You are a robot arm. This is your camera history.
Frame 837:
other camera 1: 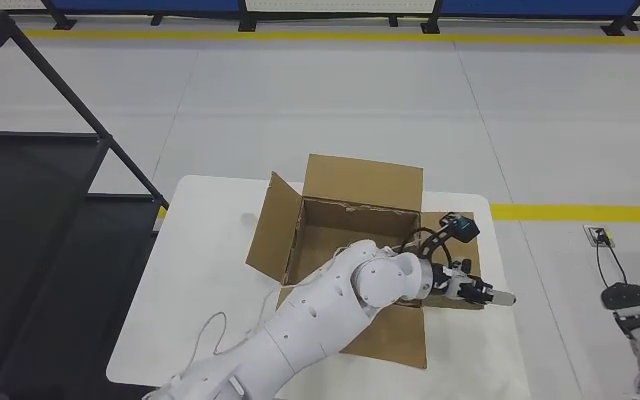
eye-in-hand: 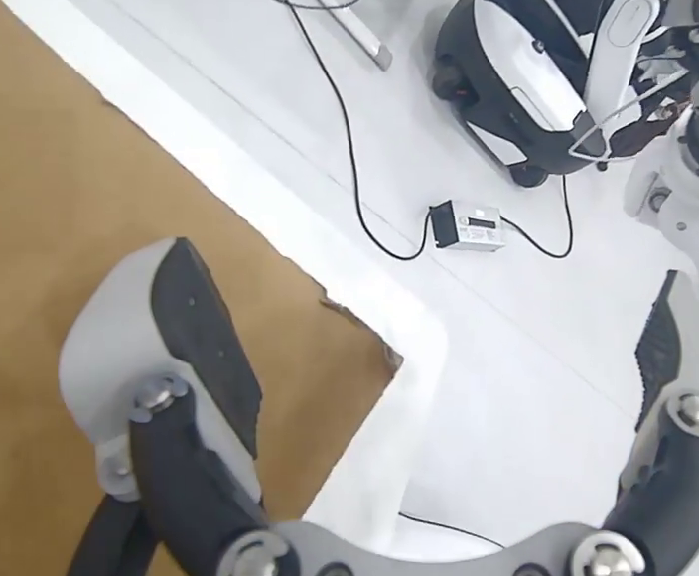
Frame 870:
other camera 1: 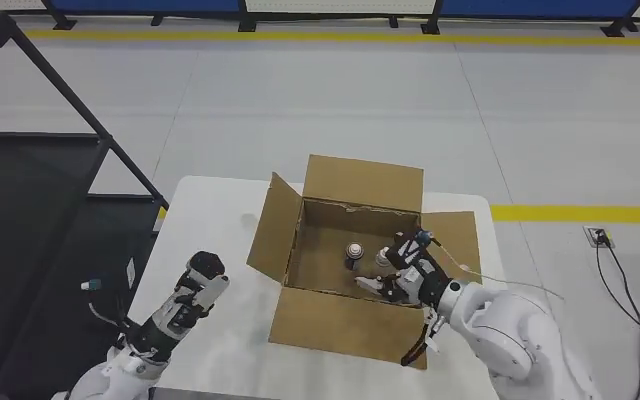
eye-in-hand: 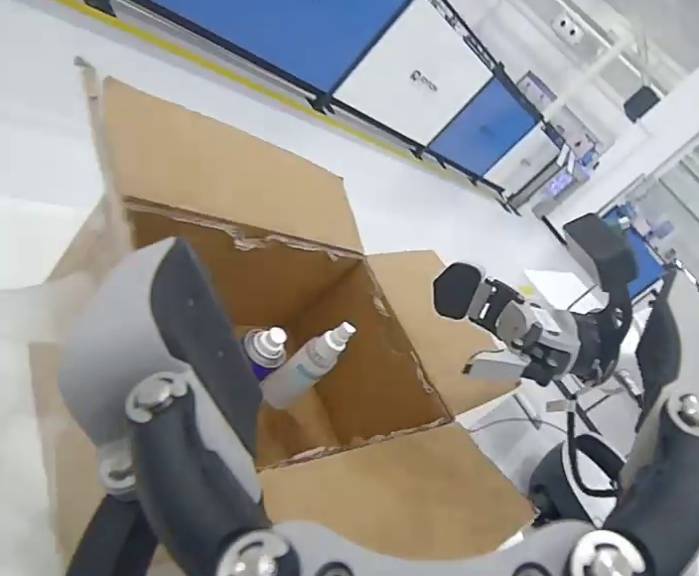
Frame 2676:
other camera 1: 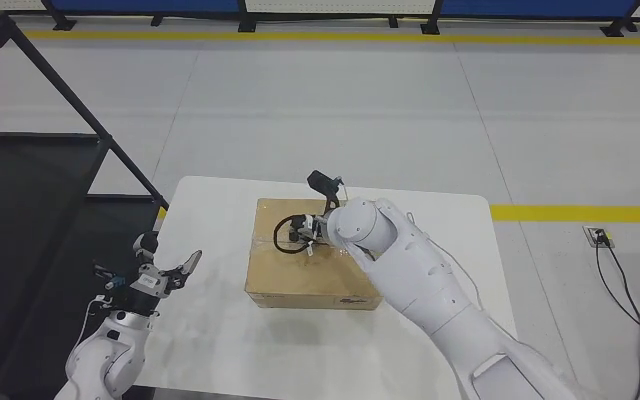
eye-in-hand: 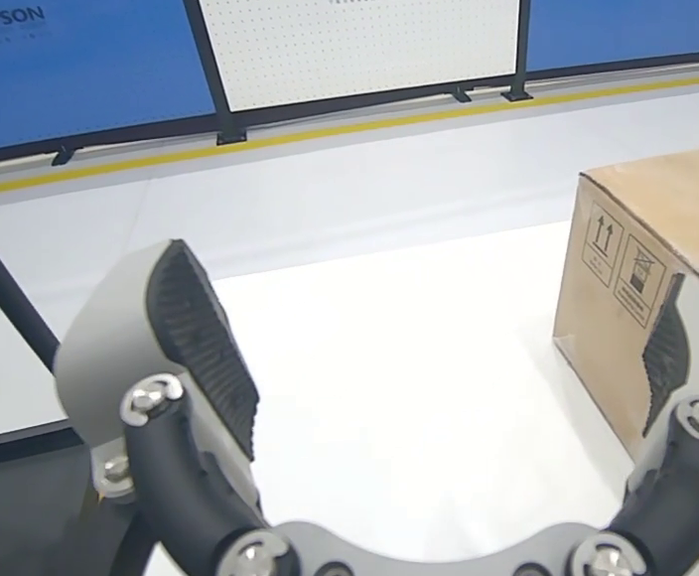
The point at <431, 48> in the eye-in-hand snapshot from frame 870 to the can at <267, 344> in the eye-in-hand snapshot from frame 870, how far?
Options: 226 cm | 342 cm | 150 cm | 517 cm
342 cm
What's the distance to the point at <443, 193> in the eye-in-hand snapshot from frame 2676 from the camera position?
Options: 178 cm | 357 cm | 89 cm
178 cm
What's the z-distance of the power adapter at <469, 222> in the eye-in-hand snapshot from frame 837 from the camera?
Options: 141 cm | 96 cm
141 cm
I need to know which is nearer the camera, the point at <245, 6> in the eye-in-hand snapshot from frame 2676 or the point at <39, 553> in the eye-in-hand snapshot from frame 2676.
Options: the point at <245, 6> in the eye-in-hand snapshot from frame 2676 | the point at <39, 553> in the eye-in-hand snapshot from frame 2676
the point at <39, 553> in the eye-in-hand snapshot from frame 2676
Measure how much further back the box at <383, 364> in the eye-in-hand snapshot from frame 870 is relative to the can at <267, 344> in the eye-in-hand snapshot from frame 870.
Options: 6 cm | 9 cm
9 cm
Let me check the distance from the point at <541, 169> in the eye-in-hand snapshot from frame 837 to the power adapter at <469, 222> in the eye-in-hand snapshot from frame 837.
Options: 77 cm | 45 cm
45 cm
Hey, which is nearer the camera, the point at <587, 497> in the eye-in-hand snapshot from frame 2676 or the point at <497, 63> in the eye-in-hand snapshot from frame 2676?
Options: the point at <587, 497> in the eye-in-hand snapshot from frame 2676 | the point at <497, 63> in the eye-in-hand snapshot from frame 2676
the point at <587, 497> in the eye-in-hand snapshot from frame 2676
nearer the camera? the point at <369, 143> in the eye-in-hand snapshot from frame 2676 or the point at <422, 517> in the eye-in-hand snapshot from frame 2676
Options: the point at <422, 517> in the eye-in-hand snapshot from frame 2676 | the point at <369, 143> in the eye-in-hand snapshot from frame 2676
the point at <422, 517> in the eye-in-hand snapshot from frame 2676
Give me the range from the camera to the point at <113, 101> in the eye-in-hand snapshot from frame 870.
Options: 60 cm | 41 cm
41 cm
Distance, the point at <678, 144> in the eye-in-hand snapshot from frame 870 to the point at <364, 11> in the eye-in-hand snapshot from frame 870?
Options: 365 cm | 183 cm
365 cm
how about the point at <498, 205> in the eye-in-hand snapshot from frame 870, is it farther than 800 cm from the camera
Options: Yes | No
No
